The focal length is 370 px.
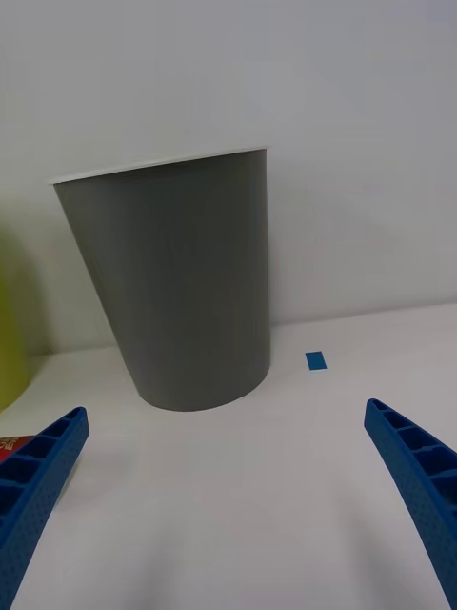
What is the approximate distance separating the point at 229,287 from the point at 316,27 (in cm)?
28.7

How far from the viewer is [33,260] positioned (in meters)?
0.492

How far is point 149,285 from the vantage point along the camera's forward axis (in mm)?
314

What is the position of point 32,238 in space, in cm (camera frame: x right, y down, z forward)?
(-25.1, -8.7, 47.9)

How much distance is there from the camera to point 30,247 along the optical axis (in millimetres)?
484

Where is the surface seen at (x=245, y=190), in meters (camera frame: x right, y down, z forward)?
(0.015, -0.096, 0.309)

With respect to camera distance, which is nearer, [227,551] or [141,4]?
[227,551]

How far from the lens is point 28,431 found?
379 millimetres

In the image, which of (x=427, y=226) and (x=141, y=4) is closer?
(x=141, y=4)

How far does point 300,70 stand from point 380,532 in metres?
0.424

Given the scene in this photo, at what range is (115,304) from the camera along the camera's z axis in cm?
33.9

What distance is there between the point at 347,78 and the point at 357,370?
0.311m

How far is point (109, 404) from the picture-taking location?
40.2 cm

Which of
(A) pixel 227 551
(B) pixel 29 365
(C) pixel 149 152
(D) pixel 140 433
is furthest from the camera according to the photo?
(B) pixel 29 365

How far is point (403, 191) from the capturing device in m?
0.443

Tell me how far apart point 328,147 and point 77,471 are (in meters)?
0.417

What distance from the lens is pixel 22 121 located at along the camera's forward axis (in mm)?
420

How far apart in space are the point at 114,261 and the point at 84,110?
0.717ft

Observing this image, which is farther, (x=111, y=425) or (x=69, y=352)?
(x=69, y=352)

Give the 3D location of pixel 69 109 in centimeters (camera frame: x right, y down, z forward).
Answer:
(-17.7, -22.0, 41.3)

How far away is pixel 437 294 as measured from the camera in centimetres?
49.8

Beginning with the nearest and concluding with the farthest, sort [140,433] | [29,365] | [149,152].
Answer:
[140,433] → [149,152] → [29,365]

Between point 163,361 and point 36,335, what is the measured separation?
0.950ft
